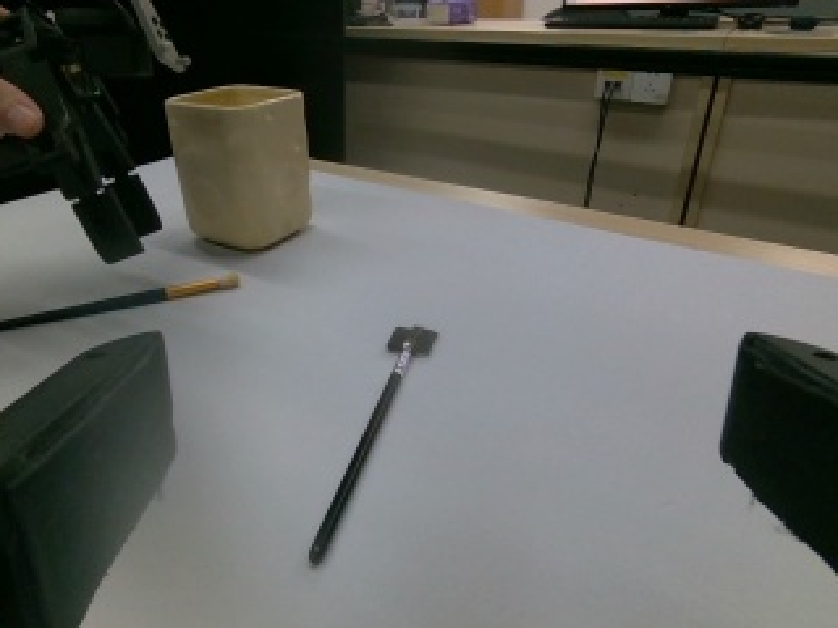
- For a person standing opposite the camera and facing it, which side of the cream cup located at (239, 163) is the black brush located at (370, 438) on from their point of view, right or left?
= left
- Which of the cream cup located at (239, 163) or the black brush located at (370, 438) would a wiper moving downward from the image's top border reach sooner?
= the cream cup
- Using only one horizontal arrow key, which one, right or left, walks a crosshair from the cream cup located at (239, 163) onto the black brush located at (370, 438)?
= right
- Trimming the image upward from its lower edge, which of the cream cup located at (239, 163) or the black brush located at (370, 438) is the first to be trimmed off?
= the black brush
